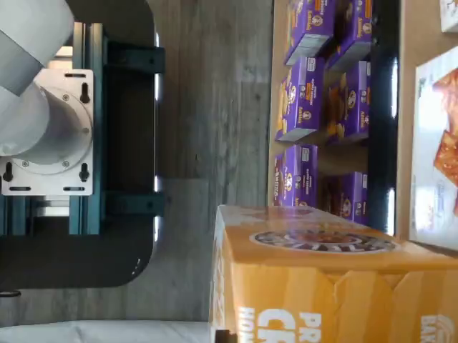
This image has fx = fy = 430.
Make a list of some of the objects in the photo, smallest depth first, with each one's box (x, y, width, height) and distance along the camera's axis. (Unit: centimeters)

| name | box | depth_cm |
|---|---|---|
| purple snack box | [281, 145, 37, 62] | 81.7 |
| purple snack box | [276, 56, 49, 85] | 82.1 |
| purple snack box | [285, 0, 51, 65] | 83.2 |
| purple snack box | [327, 0, 46, 72] | 85.5 |
| purple snack box | [323, 172, 43, 52] | 88.0 |
| purple snack box | [327, 61, 44, 82] | 88.3 |
| purple snack box | [273, 154, 10, 52] | 94.4 |

